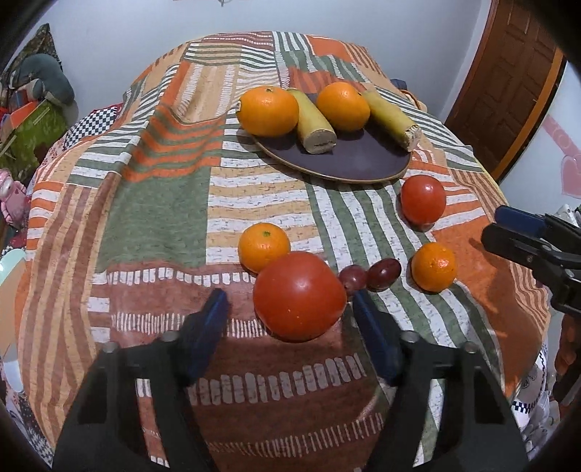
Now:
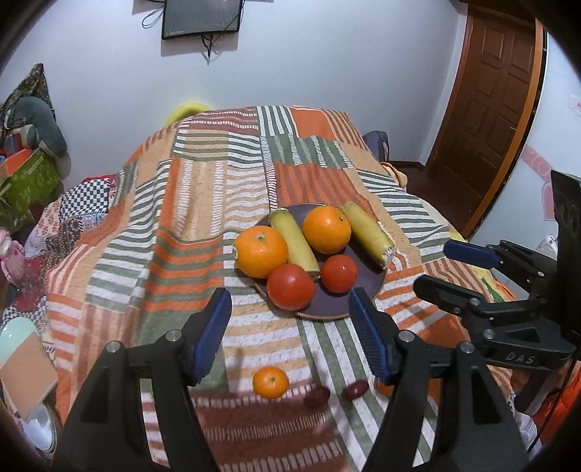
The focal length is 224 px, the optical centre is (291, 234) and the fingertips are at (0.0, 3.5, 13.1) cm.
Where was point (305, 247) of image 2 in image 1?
[318, 113]
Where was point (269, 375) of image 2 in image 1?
[263, 229]
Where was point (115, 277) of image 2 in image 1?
[104, 156]
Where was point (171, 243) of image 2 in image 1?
[170, 121]
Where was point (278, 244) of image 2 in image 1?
[288, 98]
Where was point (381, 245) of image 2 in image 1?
[404, 123]
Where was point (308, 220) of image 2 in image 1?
[323, 93]
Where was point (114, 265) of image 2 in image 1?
[106, 146]
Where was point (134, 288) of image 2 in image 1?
[120, 154]
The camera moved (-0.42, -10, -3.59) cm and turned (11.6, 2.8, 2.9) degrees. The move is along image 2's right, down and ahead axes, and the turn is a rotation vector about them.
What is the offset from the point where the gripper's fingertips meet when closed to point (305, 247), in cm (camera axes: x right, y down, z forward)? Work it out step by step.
Match in image 1: (318, 113)
Lens distortion: too large to triangulate
Depth: about 27.5 cm
Right of the camera = (x - centre x) * depth / focal length = (305 - 291) * 27.5 / 224 = 1.7 cm
Down from the camera = (y - centre y) * depth / focal length = (247 - 234) * 27.5 / 224 = 1.6 cm
Offset = (right, down, depth) - fingertips = (1.7, 1.6, 27.5) - (0.0, 3.5, 13.1) = (1.7, -1.9, 14.4) cm
Would the fingertips close on that exact spot? no
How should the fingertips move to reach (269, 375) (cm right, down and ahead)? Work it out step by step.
Match in image 1: (263, 229)
Lens distortion: too large to triangulate
Depth: about 17.0 cm
Right of the camera: about -2.0 cm
Down from the camera: about 12.6 cm
Offset = (right, down, depth) - fingertips = (-2.0, 12.6, 17.0) - (0.0, 3.5, 13.1) = (-2.0, 9.1, 3.9) cm
Would the fingertips close on that exact spot? no
